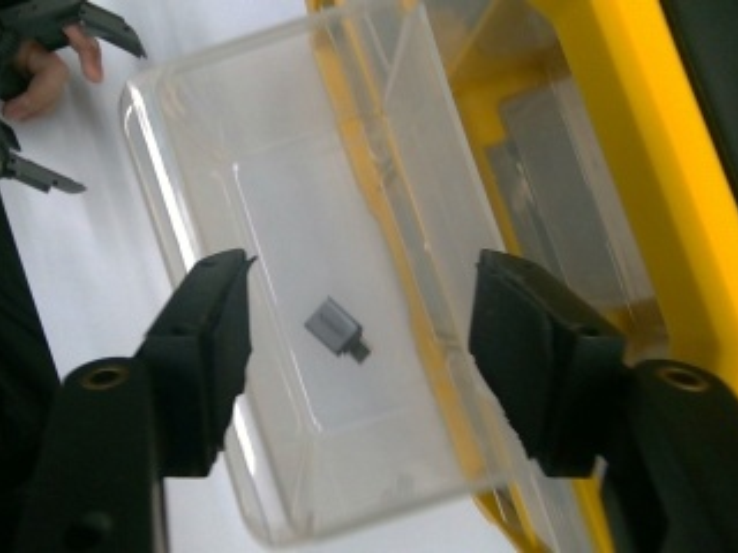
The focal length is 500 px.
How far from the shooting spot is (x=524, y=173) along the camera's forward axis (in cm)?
21.0

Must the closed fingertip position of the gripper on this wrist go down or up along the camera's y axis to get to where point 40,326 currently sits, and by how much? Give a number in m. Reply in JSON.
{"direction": "down", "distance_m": 0.040}

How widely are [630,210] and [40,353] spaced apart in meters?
0.500

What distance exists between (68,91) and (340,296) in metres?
0.279

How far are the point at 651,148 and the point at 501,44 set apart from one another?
0.309 ft

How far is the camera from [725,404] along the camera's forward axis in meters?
0.067

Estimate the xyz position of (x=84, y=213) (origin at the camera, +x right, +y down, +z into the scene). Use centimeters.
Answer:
(-23.0, -5.1, 38.5)

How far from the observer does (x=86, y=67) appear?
32.4 cm

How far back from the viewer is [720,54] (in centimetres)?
10.5

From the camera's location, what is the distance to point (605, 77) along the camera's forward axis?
4.25 inches

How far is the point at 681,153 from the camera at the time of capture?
10.1 cm

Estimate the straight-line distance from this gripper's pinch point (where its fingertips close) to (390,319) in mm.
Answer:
301

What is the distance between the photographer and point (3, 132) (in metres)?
0.297

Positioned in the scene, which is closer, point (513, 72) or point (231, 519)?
point (513, 72)

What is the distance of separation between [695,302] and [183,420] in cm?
10.0

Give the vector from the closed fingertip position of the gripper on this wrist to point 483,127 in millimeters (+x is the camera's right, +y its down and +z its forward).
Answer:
(47, -66, 93)

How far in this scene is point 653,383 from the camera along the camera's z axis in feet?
0.231

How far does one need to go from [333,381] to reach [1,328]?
0.315 m

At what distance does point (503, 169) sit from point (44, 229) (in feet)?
1.177

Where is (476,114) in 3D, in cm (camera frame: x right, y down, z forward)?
(4.2, -6.5, 20.5)

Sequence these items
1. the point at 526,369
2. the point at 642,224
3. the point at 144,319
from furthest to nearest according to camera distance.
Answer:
the point at 144,319
the point at 642,224
the point at 526,369

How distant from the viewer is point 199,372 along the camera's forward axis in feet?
0.237

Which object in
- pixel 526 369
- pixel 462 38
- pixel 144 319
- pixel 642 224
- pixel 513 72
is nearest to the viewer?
pixel 526 369

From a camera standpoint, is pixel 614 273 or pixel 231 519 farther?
pixel 231 519

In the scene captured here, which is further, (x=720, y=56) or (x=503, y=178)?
(x=503, y=178)

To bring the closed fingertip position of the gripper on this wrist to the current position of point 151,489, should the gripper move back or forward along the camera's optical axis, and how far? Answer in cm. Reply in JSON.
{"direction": "back", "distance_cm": 6.2}

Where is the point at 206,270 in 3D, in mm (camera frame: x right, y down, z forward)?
(-32, -1, 95)
